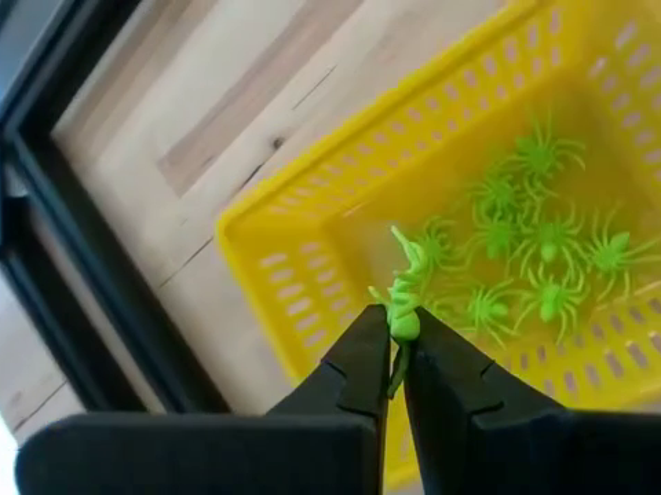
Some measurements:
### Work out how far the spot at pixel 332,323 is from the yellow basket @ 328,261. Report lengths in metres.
0.029

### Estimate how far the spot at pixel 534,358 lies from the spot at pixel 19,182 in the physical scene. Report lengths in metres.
0.297

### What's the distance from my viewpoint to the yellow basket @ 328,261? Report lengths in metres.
0.202

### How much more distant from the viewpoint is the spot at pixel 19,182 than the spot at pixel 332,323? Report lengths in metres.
0.087

